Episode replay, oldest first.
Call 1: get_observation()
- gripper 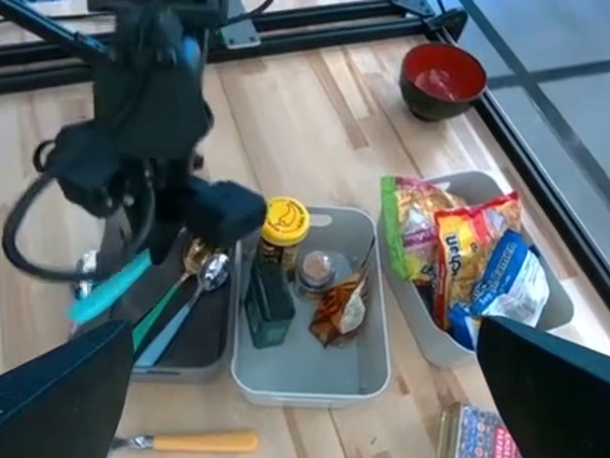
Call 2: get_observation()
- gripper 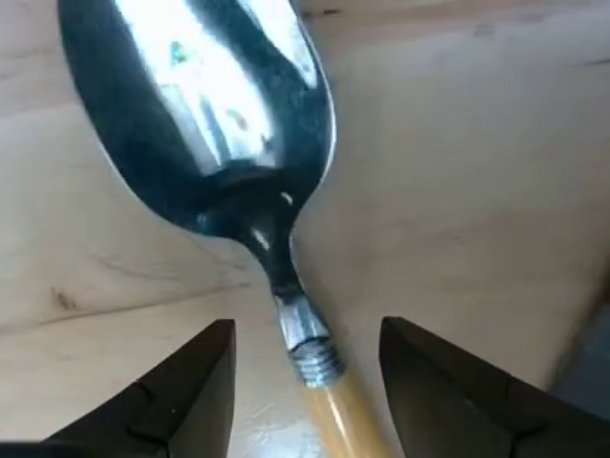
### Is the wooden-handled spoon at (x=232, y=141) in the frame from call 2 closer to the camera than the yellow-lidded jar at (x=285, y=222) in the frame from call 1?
Yes.

